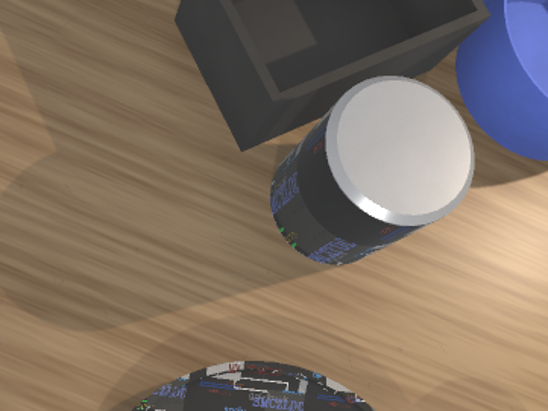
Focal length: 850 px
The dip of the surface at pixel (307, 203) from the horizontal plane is 90 degrees.
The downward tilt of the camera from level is 69 degrees.
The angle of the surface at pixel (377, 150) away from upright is 90 degrees.
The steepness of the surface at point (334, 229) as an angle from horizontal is 90 degrees.
